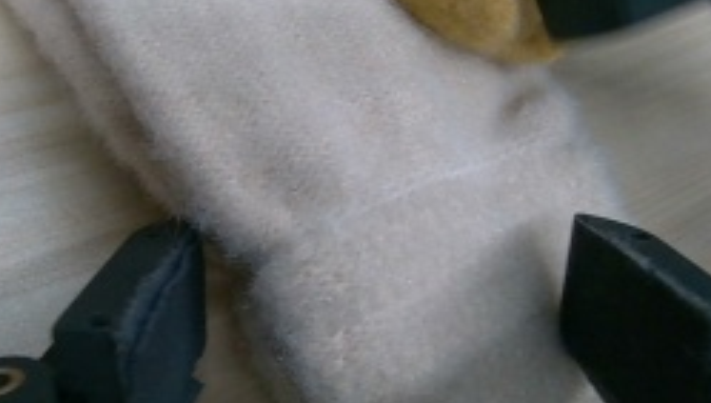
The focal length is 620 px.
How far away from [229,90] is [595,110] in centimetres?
13.4

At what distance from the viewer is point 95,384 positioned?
62mm

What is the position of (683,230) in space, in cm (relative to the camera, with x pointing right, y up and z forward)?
(9.6, -0.9, 18.5)

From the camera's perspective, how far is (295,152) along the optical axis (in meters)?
0.098

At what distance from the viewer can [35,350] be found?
96 millimetres

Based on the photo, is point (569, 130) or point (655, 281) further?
point (569, 130)

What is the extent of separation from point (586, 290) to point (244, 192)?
53 mm

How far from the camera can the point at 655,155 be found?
0.194 metres

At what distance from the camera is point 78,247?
0.106 metres

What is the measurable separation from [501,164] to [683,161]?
0.111 metres

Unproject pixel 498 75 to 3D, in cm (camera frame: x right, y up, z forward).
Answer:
(2.8, 2.5, 12.4)

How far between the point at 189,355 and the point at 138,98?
35 mm

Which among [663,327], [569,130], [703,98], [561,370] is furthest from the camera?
[703,98]

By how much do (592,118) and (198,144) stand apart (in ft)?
0.471

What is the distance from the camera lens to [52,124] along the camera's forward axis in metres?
0.113

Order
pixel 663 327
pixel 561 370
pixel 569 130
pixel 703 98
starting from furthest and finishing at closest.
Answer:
1. pixel 703 98
2. pixel 569 130
3. pixel 561 370
4. pixel 663 327

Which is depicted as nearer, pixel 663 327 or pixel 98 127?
pixel 663 327

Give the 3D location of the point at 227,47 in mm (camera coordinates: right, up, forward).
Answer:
(-21, 25, 99)

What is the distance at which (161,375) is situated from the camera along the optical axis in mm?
72

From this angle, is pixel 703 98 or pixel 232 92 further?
pixel 703 98

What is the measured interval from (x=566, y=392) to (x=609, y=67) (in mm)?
139

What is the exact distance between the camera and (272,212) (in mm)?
89

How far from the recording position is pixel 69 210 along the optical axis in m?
0.108
